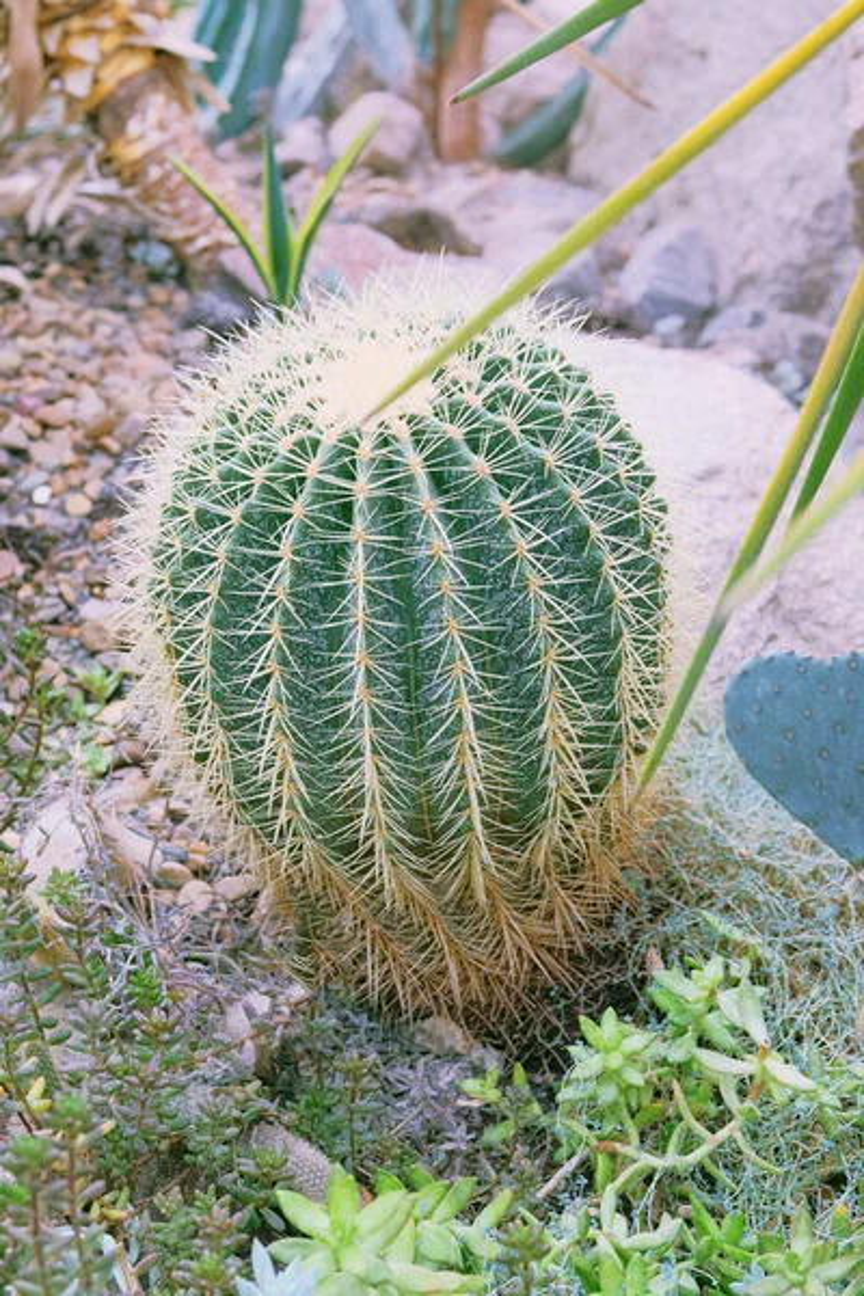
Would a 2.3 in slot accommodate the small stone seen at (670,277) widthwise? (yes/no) no
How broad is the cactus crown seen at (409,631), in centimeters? I'd estimate 30.3 cm.
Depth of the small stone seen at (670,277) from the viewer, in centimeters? About 218.4 cm from the camera.
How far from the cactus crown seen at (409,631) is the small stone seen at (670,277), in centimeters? They're about 102.2 cm apart.
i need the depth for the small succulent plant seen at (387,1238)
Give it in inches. Roughly 45.0 in.
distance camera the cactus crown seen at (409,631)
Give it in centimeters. Maybe 125.7 cm.
